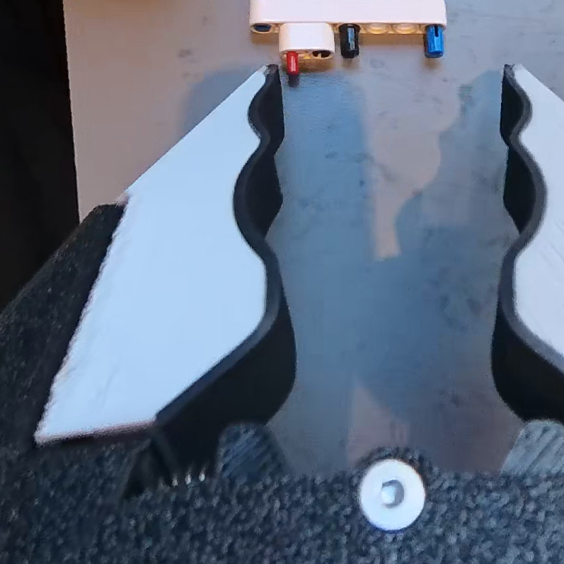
Note to self: check how much farther the spot at pixel (283,15) is from the camera than the spot at pixel (137,559). No need to be exact. Spell it out.
Eighty-seven millimetres
Is the spot at pixel (562,181) or is the spot at pixel (340,320) the farther one from the camera?
The spot at pixel (340,320)
How far are the spot at pixel (562,181) and the spot at pixel (283,15) from each other? No need to be exact. Spell it out.
Ninety-three millimetres
depth of the spot at pixel (396,219)
No need to be exact. Spell it out.
One hundred forty-nine millimetres
In three-dimensional space, how far apart are the spot at pixel (137,559) and the spot at pixel (340,320)? No need to be exact. Spell it out.
Ninety-seven millimetres
